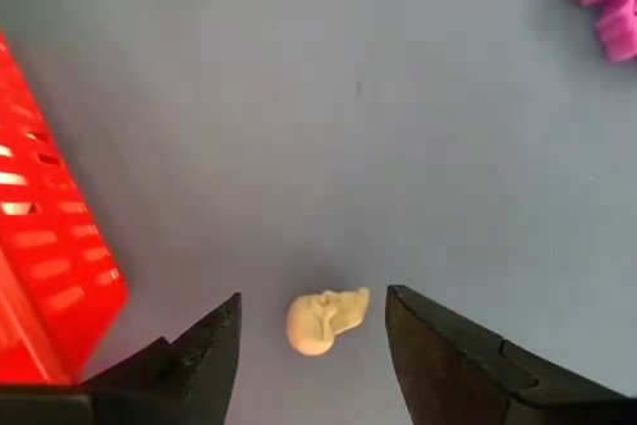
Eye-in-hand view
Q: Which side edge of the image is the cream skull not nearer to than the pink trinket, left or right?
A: right
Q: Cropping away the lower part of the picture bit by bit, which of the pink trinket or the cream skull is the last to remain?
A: the pink trinket
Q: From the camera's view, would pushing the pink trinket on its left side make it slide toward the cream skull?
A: no
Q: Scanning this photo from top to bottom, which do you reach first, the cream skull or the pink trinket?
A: the pink trinket
